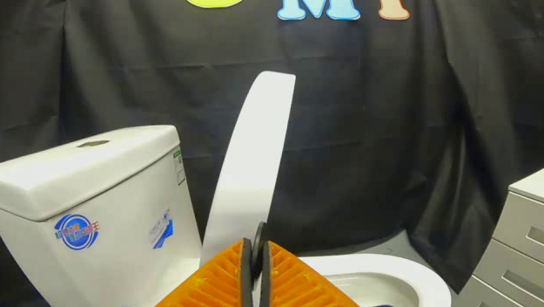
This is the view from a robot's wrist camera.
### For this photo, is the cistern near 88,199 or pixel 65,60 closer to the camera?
The cistern near 88,199.

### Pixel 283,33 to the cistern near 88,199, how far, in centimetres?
102.8 centimetres.

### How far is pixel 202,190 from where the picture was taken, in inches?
43.0 inches.

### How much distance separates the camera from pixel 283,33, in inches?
40.7 inches.

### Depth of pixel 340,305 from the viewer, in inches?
3.4 inches.

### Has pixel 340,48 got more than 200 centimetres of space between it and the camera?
No.

